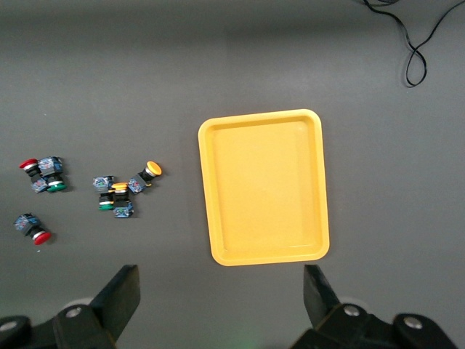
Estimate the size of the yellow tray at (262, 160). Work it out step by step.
Real span ~ 33.8 cm
Edge pixels: (258, 114), (271, 262)
Apparent span = sqrt((271 - 258)**2 + (262 - 114)**2) = 149 px
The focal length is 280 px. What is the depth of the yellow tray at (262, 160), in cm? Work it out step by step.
Distance from the camera = focal length * real span / apparent span = 280 * 33.8 / 149 = 63.5 cm
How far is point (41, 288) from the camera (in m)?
0.72
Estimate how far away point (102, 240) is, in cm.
69.5
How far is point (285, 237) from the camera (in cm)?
65.5
